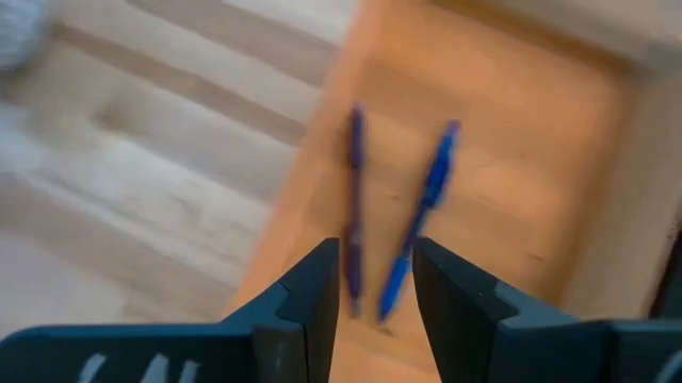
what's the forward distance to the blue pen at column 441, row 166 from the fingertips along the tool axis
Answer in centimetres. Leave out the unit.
12.7

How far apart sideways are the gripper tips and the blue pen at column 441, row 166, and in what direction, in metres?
0.052 right

